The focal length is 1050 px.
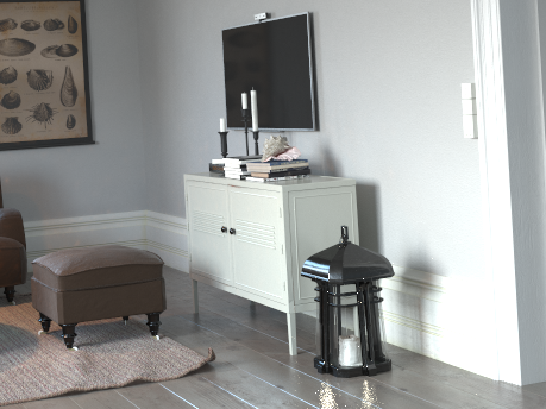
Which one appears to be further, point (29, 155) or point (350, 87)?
point (29, 155)

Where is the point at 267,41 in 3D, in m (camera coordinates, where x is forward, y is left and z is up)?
(5.76, 0.03, 0.90)

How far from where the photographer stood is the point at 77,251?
5203mm

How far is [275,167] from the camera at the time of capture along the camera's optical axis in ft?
16.4

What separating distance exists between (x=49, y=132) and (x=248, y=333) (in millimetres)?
2829

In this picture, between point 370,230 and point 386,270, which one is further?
point 370,230

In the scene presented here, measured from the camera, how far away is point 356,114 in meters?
5.10

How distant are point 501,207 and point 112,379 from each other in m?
1.72

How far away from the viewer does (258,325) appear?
17.9 feet

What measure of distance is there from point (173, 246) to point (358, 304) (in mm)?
3059

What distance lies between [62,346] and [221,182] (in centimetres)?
111

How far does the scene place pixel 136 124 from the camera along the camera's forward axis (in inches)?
305

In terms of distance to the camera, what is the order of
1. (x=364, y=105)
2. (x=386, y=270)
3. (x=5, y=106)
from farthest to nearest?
(x=5, y=106) → (x=364, y=105) → (x=386, y=270)

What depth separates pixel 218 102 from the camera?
650 cm

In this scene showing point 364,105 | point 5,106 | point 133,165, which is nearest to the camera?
point 364,105

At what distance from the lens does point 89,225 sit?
761cm

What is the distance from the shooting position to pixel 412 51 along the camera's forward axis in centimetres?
464

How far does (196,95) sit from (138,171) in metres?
1.19

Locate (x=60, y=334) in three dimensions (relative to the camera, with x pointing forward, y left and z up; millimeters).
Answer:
(5330, 1074, -657)

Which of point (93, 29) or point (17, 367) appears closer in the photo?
point (17, 367)

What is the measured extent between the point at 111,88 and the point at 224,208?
2652 millimetres

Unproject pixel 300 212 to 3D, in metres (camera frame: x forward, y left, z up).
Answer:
(4.77, -0.12, -0.03)

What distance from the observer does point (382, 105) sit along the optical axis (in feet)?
16.0
